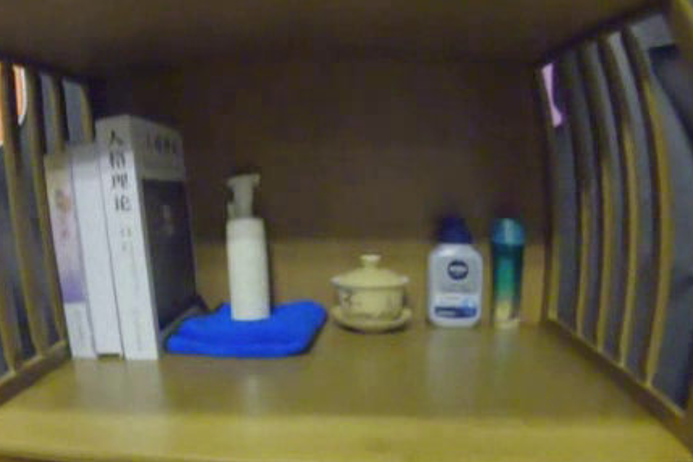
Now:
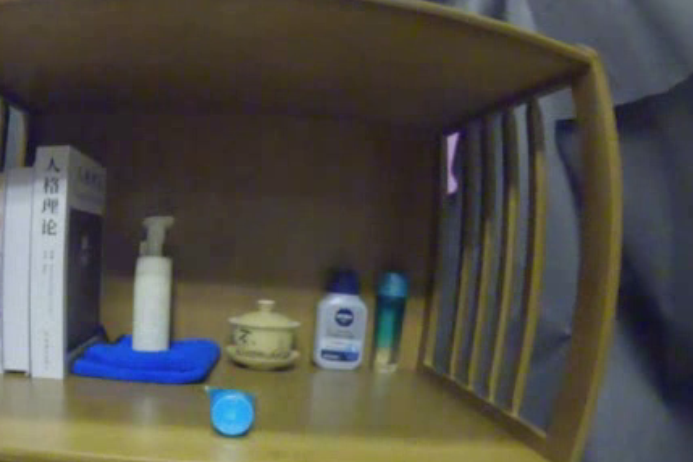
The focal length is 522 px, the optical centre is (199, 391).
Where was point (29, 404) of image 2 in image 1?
[125, 391]
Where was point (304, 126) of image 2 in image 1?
[385, 62]
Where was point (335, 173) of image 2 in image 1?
[427, 112]
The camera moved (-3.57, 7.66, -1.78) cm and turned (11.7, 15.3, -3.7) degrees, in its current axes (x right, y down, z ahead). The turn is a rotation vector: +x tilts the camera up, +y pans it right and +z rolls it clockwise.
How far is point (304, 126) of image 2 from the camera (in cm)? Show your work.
In image 1: (385, 62)
Lens distortion: too large to triangulate
Depth ≈ 56.0 cm
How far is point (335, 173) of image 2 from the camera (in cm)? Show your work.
In image 1: (427, 112)
Lens distortion: too large to triangulate
Depth ≈ 57.8 cm
